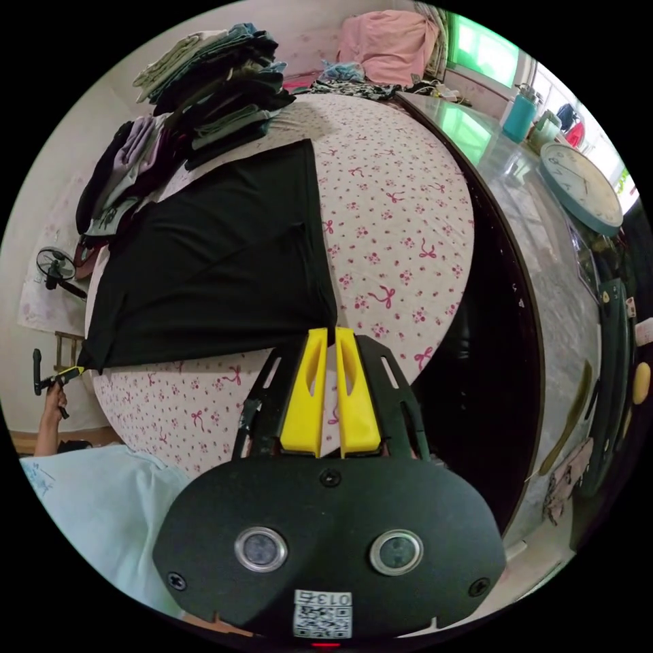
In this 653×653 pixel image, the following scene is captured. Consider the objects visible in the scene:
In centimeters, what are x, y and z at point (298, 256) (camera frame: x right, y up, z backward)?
(-3.5, 9.2, -22.4)

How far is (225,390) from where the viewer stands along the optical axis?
0.718ft

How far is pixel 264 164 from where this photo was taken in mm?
269

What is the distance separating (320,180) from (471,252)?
0.256 metres

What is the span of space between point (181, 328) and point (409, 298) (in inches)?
12.16

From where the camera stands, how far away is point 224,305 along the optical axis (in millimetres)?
226

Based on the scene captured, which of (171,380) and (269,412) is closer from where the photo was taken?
(269,412)

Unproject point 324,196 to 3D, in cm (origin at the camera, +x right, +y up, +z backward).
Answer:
(-0.4, 20.3, -24.6)

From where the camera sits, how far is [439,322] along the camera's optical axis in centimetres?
19.8

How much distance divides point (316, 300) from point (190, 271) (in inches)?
8.36

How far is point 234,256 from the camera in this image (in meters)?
0.236

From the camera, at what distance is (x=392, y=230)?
0.732 ft

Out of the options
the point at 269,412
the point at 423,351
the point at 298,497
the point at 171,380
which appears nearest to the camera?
the point at 298,497

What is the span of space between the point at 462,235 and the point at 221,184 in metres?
0.432

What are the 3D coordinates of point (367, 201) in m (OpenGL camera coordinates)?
(0.058, 0.188, -0.236)

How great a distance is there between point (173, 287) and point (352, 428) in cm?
33.5

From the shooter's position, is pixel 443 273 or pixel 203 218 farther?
pixel 203 218

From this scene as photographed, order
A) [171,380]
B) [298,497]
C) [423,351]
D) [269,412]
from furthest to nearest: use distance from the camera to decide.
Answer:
[171,380], [423,351], [269,412], [298,497]

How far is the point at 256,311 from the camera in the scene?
0.219 meters

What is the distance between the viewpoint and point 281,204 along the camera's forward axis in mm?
245

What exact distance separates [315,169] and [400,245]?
20.6cm

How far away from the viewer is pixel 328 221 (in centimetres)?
23.7

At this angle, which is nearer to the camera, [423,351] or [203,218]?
[423,351]
